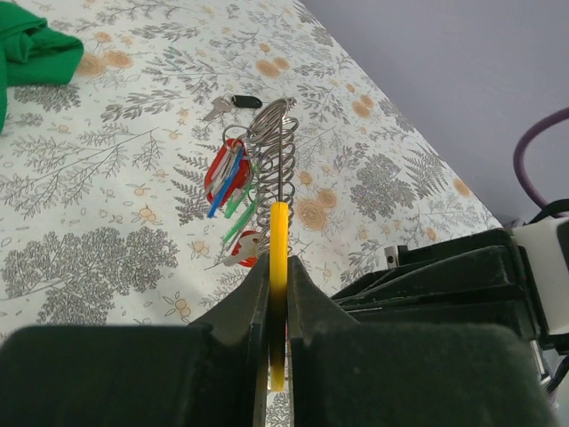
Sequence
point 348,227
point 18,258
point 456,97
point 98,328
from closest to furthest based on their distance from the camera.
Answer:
point 98,328, point 18,258, point 348,227, point 456,97

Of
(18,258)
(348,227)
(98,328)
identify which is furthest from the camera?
(348,227)

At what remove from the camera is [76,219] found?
0.297 meters

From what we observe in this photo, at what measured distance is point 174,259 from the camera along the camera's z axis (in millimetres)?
321

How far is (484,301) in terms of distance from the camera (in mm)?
184

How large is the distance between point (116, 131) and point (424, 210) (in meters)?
0.447

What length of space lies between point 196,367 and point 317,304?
0.062 metres

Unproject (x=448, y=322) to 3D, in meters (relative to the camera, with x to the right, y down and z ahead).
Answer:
(0.089, 0.057, 0.189)

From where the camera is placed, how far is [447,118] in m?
0.684

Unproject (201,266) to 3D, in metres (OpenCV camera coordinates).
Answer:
(-0.081, 0.046, 0.330)

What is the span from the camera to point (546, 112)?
582 mm

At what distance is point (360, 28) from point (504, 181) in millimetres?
428

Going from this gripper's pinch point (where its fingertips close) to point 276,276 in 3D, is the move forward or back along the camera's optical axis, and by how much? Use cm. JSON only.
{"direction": "back", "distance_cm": 3.8}

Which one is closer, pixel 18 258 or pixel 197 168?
pixel 18 258

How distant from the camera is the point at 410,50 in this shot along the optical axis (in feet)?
2.220

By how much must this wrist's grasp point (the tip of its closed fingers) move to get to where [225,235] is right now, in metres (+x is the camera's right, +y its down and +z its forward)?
(-0.059, -0.001, 0.208)

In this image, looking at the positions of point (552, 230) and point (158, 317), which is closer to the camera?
point (552, 230)

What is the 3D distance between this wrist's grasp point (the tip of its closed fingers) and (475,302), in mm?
115

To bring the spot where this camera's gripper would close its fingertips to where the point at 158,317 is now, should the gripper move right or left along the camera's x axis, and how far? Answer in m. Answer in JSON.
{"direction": "left", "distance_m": 0.104}

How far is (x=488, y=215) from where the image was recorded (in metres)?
0.638

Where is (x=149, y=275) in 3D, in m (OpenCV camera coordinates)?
(-0.120, 0.050, 0.303)

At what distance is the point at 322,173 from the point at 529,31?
42.5 cm

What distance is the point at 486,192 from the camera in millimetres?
694

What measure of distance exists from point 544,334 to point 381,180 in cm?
37.4

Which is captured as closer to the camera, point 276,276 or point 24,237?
point 276,276

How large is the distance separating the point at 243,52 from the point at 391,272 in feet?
1.456

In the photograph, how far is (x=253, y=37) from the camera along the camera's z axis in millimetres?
571
